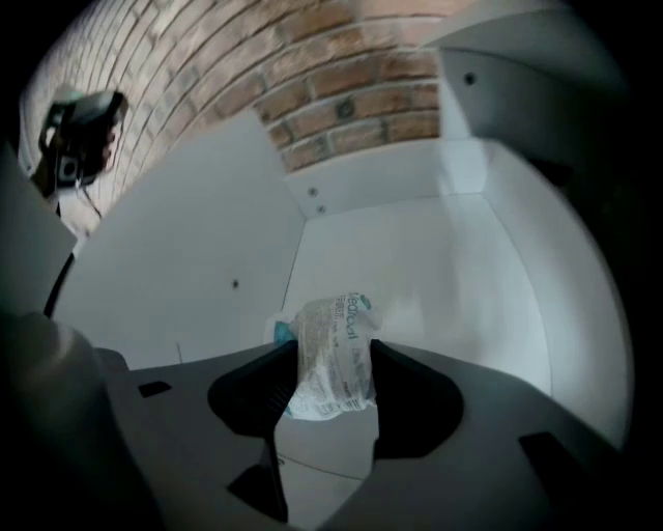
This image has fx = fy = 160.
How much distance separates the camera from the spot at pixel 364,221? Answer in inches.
8.5 in
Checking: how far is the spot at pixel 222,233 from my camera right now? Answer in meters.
0.129 m
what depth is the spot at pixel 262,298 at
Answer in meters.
0.172 m
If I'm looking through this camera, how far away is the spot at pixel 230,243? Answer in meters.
0.138 m
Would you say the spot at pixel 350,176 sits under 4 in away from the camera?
No
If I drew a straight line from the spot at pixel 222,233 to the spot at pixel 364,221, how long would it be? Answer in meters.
0.176 m
